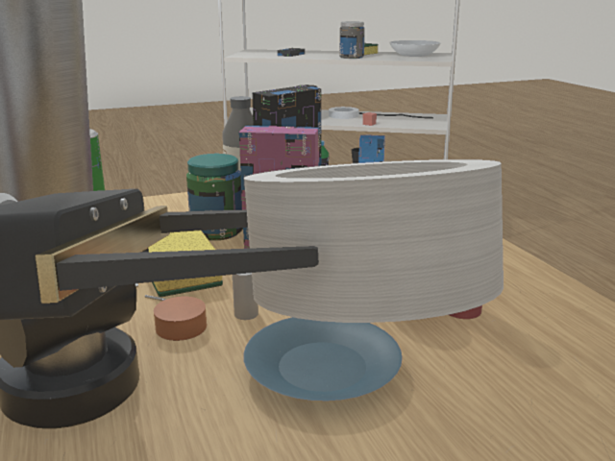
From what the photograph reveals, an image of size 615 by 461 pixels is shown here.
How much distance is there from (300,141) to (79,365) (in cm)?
36.9

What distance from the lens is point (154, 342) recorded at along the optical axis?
627mm

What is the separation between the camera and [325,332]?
0.624m

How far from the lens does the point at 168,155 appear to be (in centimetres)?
378.4

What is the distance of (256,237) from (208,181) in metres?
0.605

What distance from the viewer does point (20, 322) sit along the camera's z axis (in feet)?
1.516

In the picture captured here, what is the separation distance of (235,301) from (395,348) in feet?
0.578

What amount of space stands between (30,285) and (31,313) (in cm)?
1.0

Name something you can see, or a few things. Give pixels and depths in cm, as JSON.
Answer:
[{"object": "plate", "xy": [322, 358], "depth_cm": 59.2}]

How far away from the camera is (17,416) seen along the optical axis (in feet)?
1.654

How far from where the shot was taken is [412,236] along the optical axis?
0.211m

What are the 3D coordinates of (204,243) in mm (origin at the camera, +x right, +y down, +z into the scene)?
(-123, 15, 763)

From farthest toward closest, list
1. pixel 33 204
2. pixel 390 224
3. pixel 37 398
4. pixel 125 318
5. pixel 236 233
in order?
pixel 236 233 > pixel 125 318 > pixel 37 398 > pixel 33 204 > pixel 390 224

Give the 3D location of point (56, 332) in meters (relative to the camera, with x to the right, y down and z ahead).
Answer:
(-0.189, 0.077, 0.484)

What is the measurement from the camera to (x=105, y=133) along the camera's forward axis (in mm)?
4329

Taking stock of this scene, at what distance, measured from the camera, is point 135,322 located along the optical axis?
664 millimetres

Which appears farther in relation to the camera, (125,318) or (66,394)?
(125,318)

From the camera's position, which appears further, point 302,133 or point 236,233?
point 236,233
